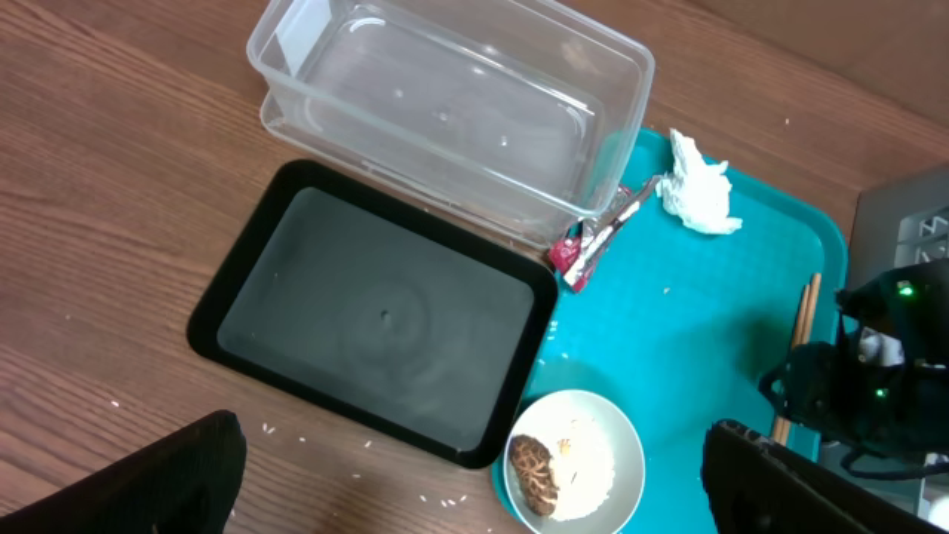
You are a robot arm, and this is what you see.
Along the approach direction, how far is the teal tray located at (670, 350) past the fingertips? 12.7 inches
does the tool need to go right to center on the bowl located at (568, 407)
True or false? true
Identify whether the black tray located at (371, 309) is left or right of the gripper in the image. left
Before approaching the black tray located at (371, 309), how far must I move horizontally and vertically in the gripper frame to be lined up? 3.7 inches left and 5.9 inches down
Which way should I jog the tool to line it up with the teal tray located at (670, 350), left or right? right
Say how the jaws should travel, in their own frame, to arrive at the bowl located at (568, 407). 3.3 inches right, 9.1 inches down and 10.5 inches forward
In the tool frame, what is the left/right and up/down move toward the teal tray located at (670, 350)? 7.6 inches right and 8.3 inches down
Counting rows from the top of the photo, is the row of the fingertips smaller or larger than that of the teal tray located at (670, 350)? larger
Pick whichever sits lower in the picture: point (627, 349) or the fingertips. the fingertips
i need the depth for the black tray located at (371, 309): 17.0 inches
